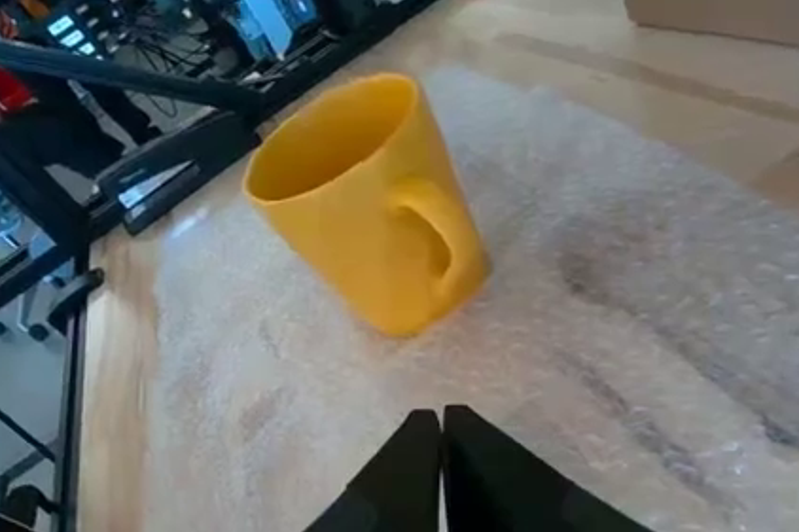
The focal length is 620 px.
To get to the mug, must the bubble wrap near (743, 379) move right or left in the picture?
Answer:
left
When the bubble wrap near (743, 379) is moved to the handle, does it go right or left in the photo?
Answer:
left
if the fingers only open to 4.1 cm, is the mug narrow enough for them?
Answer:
no
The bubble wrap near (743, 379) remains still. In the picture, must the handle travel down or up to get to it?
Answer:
down
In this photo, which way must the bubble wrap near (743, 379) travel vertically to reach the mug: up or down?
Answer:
up
